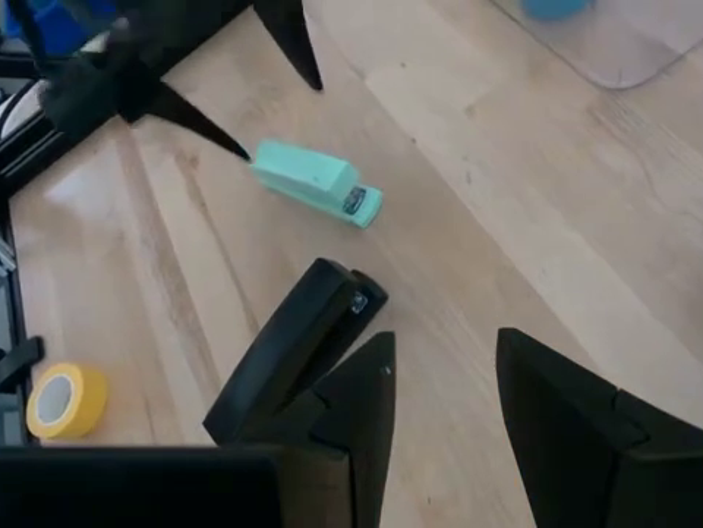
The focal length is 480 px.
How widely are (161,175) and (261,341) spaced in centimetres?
27.6

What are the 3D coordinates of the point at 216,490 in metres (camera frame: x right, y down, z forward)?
(-0.010, 0.017, 0.036)

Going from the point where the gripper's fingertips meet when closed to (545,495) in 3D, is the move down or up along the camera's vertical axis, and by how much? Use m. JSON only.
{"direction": "down", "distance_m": 0.019}

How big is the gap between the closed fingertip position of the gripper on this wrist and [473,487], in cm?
21.2

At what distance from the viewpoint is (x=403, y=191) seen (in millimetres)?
376

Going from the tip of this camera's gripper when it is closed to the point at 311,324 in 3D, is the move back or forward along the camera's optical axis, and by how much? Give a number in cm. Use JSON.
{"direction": "forward", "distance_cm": 19.9}

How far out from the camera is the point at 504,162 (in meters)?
0.35

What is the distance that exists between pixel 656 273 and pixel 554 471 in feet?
0.85

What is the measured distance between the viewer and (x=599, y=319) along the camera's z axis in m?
0.28

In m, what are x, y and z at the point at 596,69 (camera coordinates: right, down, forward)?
(0.186, -0.147, 0.341)

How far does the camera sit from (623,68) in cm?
33.2

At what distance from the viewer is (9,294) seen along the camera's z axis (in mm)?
545

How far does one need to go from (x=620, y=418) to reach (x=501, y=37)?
0.40 metres

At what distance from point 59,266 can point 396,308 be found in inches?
15.30

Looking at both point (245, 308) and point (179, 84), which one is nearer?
point (245, 308)

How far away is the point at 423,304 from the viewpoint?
33.4cm

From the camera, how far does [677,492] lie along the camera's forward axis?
44 millimetres

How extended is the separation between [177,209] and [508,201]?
0.32m

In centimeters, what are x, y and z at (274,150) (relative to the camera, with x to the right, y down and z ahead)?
(-6.2, -9.3, 39.8)

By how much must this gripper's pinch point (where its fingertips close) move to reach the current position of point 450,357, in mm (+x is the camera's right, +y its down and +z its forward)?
(45, 43, 205)

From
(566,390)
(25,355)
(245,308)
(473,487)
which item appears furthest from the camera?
(25,355)

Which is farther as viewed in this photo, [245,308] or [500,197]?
[245,308]

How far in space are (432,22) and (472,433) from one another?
0.36 metres

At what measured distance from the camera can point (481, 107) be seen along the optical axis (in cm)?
37.3

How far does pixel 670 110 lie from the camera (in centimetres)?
30.6

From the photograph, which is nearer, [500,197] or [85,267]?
[500,197]

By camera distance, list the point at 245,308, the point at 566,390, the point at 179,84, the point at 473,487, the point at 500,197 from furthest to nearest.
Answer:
1. the point at 179,84
2. the point at 245,308
3. the point at 500,197
4. the point at 473,487
5. the point at 566,390
